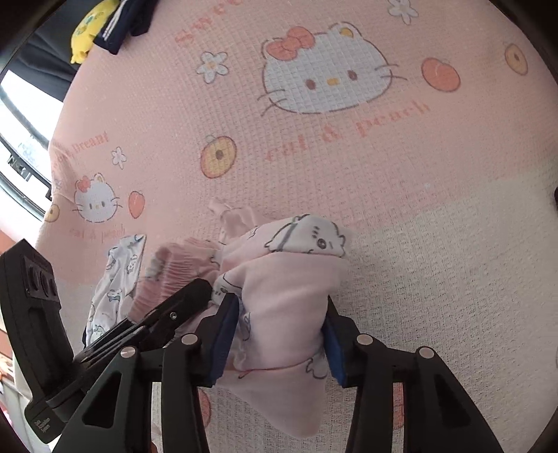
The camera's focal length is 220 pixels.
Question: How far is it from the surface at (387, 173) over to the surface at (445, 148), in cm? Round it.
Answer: about 7 centimetres

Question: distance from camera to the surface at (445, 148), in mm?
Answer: about 152 millimetres

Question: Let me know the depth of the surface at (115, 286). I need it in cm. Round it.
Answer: about 30 centimetres

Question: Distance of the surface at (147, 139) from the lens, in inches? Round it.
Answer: about 12 inches

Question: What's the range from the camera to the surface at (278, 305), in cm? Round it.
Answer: about 9 centimetres

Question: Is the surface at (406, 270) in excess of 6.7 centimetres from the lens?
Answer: yes

